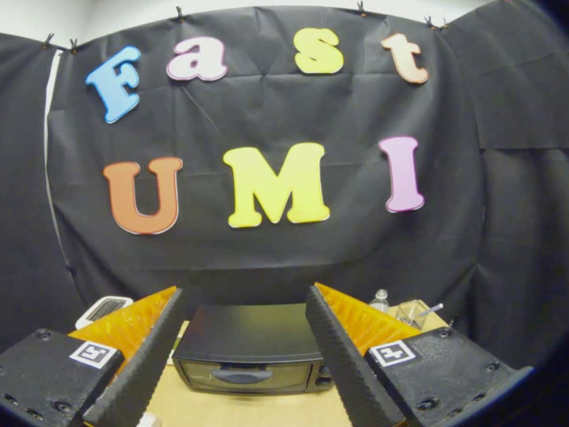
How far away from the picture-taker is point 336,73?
0.83 m

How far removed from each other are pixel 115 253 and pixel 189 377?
657 millimetres

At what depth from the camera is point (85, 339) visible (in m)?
0.07

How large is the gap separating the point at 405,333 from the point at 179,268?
35.34 inches

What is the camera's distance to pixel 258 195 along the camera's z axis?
0.88m

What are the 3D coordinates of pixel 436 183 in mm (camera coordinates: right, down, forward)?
(643, -125, 910)

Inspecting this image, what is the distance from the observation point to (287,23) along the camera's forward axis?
0.77 metres

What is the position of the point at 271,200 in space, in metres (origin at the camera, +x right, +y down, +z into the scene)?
(-0.043, -0.051, 0.880)

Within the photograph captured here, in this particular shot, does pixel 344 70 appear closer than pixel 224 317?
No

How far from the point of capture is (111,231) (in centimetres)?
81.1

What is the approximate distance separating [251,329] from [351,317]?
46.8cm

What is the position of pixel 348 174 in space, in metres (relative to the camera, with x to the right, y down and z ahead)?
(0.237, -0.157, 0.893)

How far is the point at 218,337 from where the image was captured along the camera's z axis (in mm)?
462

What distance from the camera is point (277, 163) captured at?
0.87 meters

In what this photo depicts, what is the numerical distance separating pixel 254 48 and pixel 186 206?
759 mm

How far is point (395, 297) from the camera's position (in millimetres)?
961

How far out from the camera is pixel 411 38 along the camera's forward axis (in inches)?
31.41

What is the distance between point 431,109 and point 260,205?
2.782 ft

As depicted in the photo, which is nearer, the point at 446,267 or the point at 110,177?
the point at 110,177

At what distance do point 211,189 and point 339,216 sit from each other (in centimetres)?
46.8
